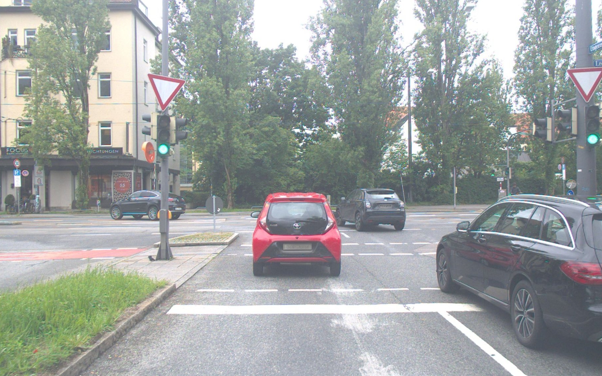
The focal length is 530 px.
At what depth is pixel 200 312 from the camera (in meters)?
6.61

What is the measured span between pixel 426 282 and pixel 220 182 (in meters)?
41.6

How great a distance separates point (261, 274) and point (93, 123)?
45.0m

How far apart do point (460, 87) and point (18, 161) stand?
37.7 metres

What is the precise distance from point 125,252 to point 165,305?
754 centimetres

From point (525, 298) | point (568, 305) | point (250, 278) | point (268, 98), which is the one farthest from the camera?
point (268, 98)

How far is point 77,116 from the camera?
4359 centimetres

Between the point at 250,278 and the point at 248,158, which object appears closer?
the point at 250,278

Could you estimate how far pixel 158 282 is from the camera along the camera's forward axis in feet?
25.9

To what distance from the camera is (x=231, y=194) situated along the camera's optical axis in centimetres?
4372

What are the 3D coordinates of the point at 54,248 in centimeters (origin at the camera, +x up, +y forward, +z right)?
(-169, 1576, -726)

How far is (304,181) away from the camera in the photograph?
50.7m

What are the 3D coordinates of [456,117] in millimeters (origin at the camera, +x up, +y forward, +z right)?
(6199, 48874, 14235)

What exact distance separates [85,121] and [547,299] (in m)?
44.2

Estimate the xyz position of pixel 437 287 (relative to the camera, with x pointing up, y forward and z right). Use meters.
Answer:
(-1.51, 8.52, 2.19)

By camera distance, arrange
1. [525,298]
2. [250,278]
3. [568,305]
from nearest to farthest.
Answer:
[568,305] < [525,298] < [250,278]

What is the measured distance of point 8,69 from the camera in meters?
48.6

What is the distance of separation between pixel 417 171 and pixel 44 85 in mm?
35463

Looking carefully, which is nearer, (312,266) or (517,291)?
(517,291)

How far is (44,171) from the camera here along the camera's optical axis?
43886 mm

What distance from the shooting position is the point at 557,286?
4718mm

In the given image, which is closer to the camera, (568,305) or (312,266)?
(568,305)

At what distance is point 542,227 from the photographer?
5.51 m
